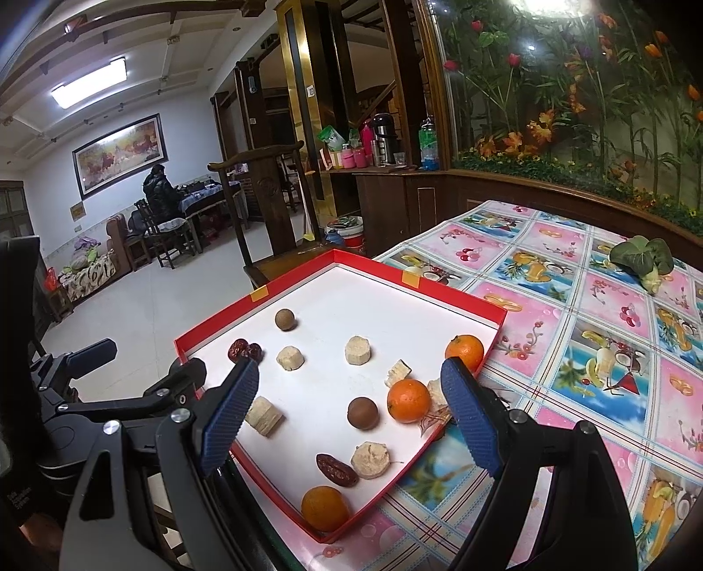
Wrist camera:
**Question:** distance from camera to the point at (x=392, y=183) (meters)? Format: JSON
**Answer:** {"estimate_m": 1.5}

**Question:** What's the range from the camera to the point at (x=428, y=423) (meters)? Format: JSON
**Answer:** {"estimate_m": 0.2}

**Question:** Find the depth of the point at (x=464, y=181). [meters] Format: JSON
**Answer:** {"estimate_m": 1.3}

**Question:** For the point at (x=182, y=222) and the point at (x=271, y=505), whose distance to the camera is larger? Format: JSON
**Answer:** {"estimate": "point at (x=182, y=222)"}

